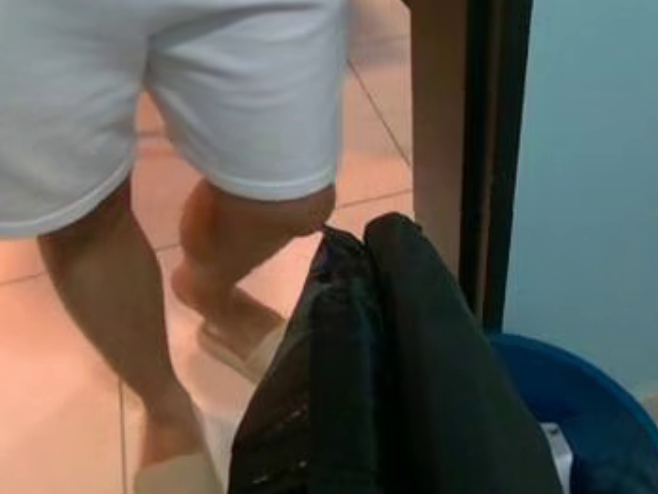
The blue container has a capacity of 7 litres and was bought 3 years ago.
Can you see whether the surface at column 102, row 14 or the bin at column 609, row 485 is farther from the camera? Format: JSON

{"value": "bin at column 609, row 485"}

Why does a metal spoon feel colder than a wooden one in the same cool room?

Metal conducts heat away from your hand faster than wood does.

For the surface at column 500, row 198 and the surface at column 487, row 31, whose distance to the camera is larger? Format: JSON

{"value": "surface at column 500, row 198"}

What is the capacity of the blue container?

7 litres

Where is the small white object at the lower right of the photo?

In the blue bin

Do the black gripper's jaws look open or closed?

Closed, or nearly closed

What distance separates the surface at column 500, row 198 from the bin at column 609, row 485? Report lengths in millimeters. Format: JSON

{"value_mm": 294}

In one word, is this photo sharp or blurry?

Blurry

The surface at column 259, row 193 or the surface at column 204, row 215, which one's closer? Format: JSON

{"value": "surface at column 259, row 193"}

